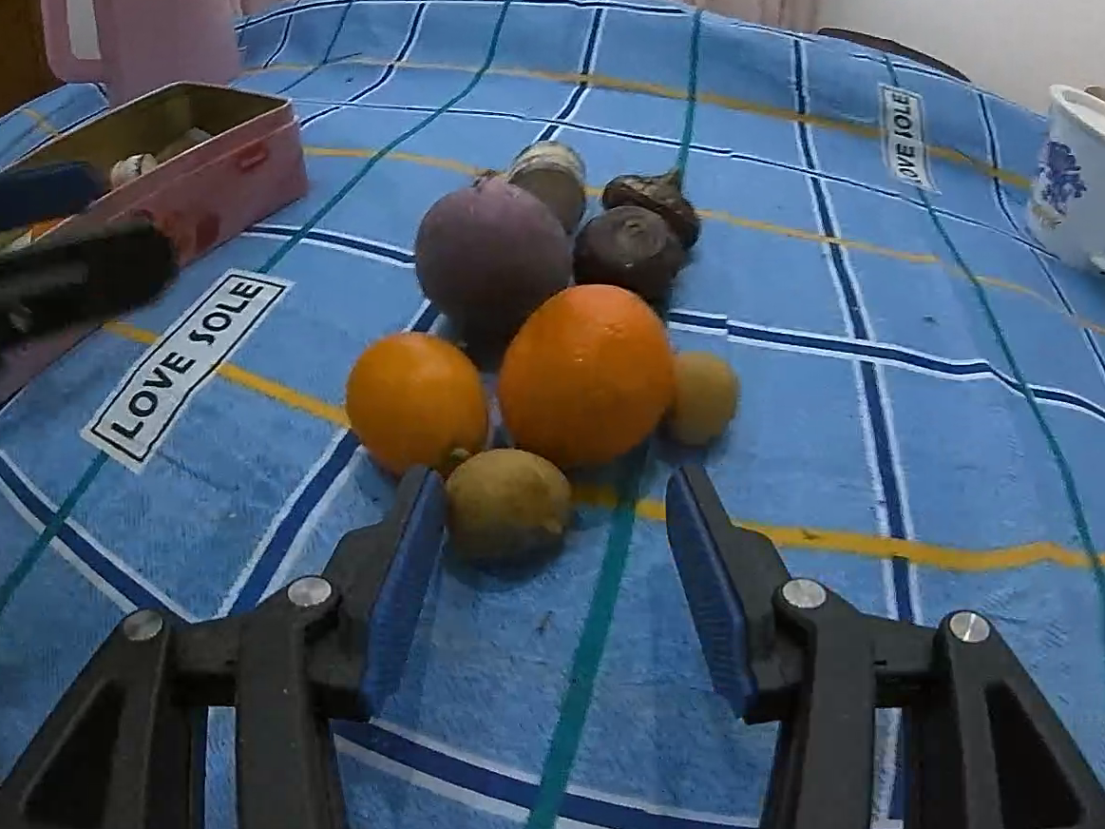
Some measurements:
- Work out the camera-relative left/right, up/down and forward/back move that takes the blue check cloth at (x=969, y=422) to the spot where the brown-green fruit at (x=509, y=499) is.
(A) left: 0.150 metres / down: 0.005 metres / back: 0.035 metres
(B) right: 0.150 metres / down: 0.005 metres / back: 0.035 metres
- A
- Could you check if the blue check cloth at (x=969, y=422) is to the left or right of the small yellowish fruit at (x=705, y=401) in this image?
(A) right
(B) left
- A
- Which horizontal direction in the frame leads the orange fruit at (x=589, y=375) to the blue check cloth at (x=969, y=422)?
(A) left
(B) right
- B
